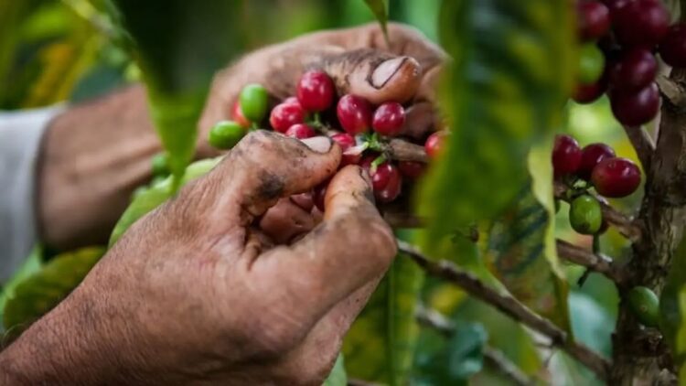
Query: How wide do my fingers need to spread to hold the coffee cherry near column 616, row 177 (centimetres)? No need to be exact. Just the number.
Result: 1
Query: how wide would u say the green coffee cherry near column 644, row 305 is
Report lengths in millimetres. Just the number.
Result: 9
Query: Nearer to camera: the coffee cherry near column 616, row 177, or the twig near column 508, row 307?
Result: coffee cherry
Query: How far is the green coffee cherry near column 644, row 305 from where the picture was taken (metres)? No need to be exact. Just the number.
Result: 0.43
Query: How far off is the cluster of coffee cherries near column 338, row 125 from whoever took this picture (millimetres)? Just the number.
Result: 477
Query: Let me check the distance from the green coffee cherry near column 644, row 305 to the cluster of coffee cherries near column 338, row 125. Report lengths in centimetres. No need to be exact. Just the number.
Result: 12
